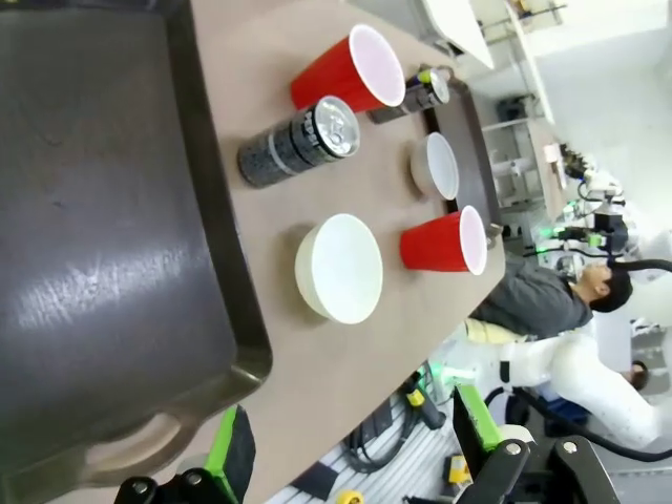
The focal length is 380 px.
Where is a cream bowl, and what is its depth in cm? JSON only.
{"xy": [339, 268], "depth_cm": 37.8}
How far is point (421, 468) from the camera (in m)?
0.83
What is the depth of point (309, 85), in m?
0.40
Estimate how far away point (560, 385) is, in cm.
68.5
